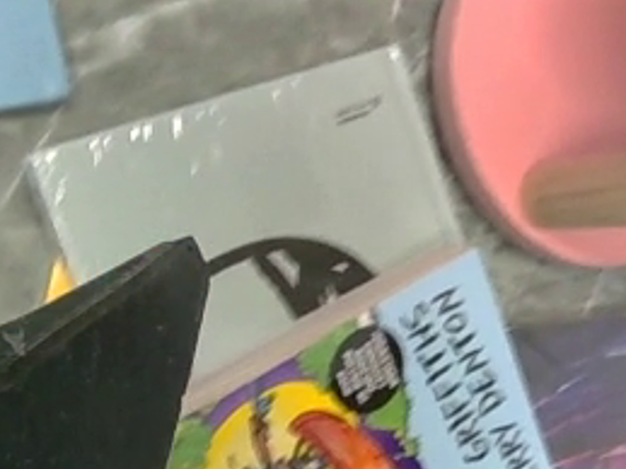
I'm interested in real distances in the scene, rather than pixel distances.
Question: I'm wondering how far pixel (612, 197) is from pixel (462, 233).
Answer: Around 2.6in

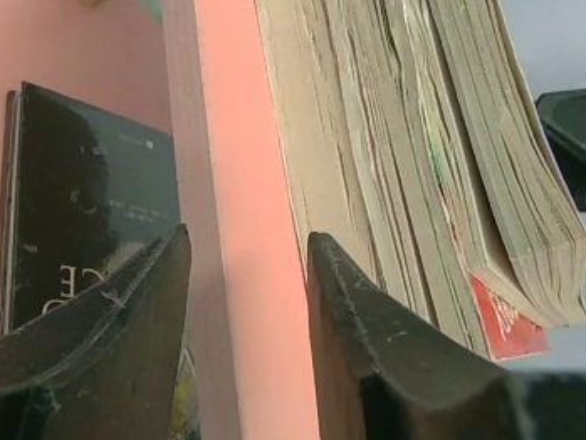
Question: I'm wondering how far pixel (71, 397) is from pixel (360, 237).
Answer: Around 5.9in

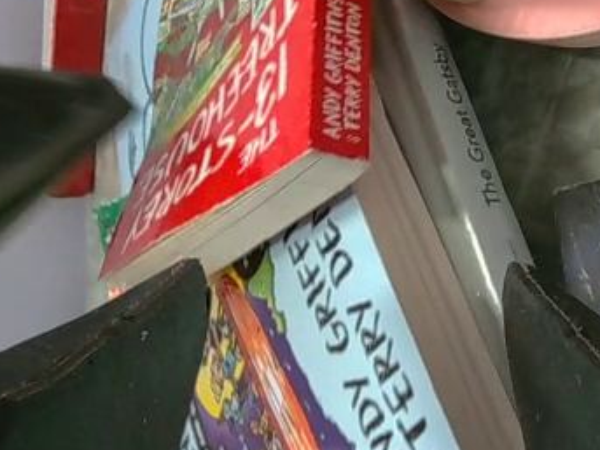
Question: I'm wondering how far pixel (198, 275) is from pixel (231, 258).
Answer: Around 3.0in

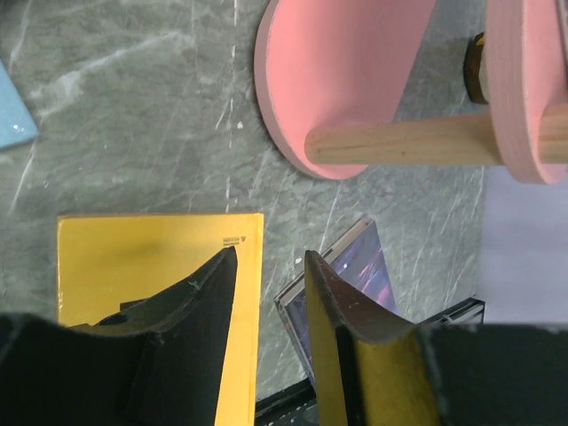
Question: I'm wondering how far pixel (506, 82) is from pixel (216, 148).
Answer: Around 7.6in

